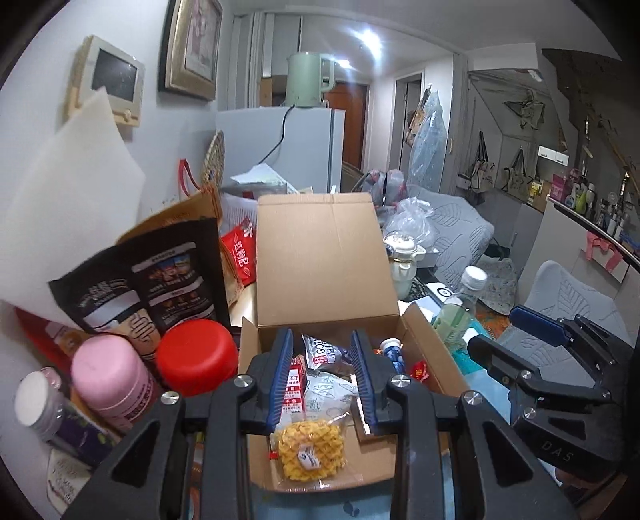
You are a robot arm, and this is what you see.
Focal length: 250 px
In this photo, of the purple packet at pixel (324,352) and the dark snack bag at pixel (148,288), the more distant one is the purple packet.
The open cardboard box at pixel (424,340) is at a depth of 32 cm.
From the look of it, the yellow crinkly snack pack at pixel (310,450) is 23 cm from the camera.
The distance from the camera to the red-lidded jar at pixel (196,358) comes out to 22 cm.
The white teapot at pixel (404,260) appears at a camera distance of 50 cm.
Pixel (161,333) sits 27 cm from the camera.
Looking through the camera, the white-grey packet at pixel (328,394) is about 29 cm away.
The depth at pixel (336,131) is 86 cm.
